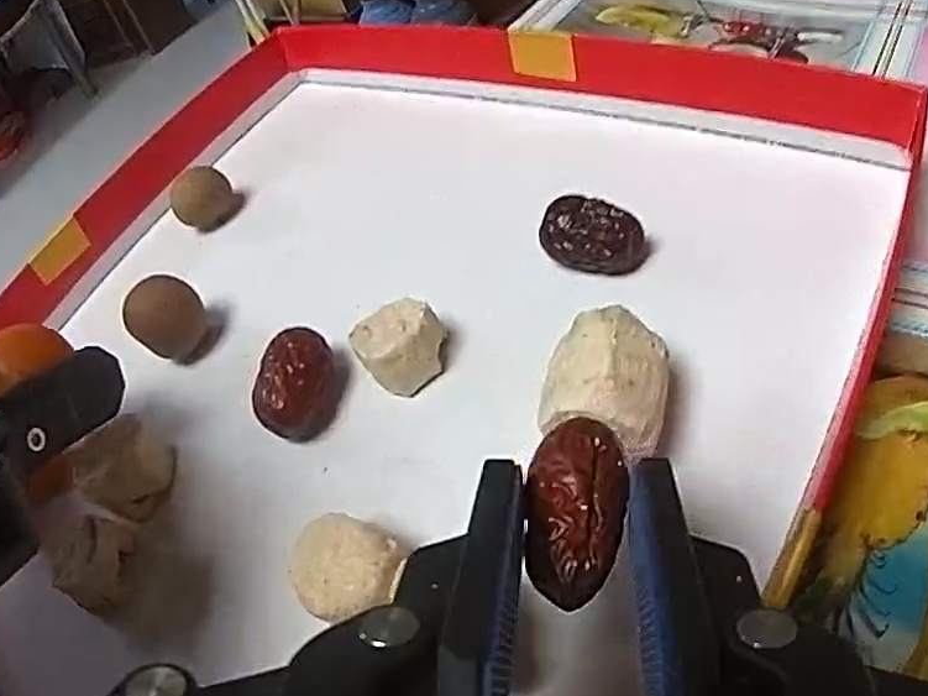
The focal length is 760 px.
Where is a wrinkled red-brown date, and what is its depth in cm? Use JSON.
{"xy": [575, 485], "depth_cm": 11.7}
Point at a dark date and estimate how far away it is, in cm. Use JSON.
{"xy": [293, 396], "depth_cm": 17.4}
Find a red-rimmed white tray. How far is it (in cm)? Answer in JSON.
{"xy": [396, 161], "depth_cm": 25.6}
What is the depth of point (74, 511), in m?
0.180
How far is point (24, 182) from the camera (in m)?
2.605
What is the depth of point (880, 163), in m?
0.203
